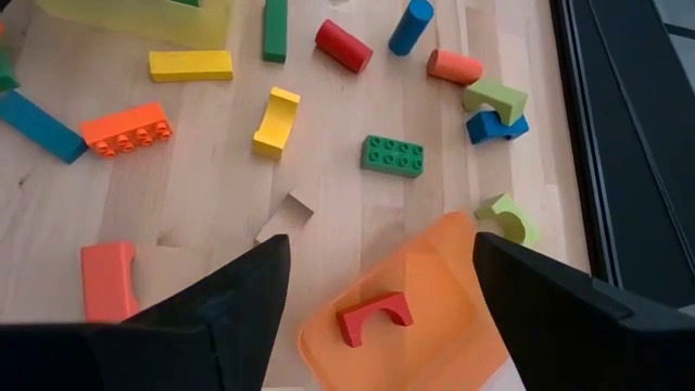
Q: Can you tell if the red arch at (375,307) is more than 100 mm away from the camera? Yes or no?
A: Yes.
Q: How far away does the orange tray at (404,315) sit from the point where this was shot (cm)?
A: 31.8
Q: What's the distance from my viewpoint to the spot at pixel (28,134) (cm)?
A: 29.3
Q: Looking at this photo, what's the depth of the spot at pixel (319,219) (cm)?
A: 35.4
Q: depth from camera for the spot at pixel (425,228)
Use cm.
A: 38.2
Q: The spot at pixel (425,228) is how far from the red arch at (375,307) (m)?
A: 0.110
